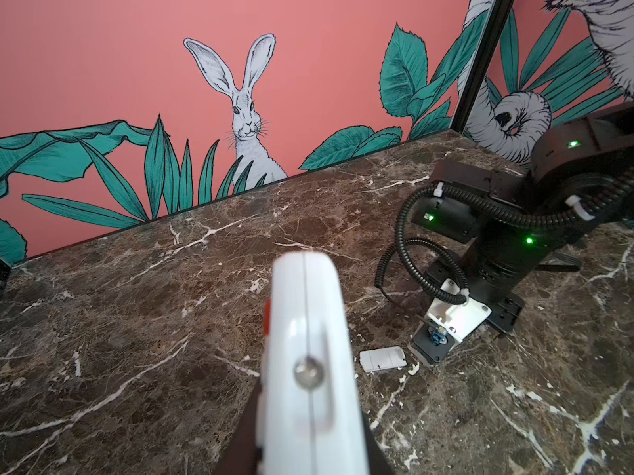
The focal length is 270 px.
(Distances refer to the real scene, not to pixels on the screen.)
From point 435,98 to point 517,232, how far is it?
67.1 centimetres

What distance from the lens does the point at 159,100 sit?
0.460 metres

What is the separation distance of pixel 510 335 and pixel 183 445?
45.7cm

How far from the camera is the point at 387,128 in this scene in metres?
0.766

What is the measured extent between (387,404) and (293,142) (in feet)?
1.737

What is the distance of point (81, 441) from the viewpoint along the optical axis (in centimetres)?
30.6

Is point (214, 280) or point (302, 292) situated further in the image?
point (214, 280)

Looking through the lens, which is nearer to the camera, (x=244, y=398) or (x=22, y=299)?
(x=244, y=398)

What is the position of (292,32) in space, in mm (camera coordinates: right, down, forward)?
(-49, -372, 503)

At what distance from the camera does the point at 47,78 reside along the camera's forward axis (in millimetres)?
372

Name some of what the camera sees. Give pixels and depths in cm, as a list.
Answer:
- long white plastic remote control [307, 349]: 6.7 cm

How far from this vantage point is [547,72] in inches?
25.60

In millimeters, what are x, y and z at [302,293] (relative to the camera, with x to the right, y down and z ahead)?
(-5, 15, 76)

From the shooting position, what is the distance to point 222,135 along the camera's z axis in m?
0.553

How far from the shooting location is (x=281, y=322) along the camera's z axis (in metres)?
0.071

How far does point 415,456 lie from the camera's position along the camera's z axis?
1.017ft

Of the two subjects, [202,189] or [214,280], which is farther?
[202,189]

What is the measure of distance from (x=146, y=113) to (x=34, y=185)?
22.8cm
